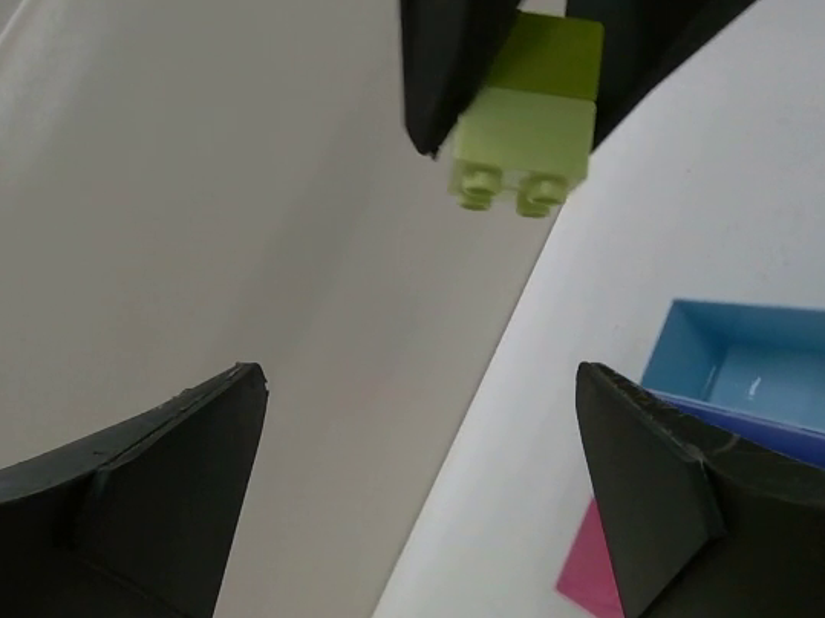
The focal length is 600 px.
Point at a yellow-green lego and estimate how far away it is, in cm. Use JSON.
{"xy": [524, 133], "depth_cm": 14.1}
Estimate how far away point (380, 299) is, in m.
0.62
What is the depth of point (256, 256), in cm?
55.3
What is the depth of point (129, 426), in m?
0.10
